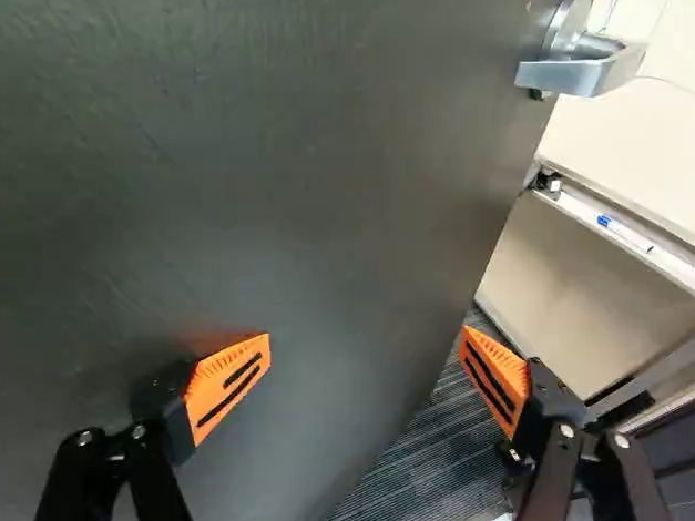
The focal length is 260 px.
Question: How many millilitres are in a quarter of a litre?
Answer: 250 millilitres

Question: What distance separates the handle @ (584, 65) from the camera? [centimetres]
Answer: 19 cm.

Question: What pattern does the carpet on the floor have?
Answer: Thin light and dark stripes

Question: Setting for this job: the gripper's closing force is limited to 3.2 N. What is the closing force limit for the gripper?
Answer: The gripper's closing force is limited to 3.2 N.

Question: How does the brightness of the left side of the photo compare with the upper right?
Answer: The left side is much darker than the bright upper right.

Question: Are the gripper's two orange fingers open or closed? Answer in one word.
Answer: Open

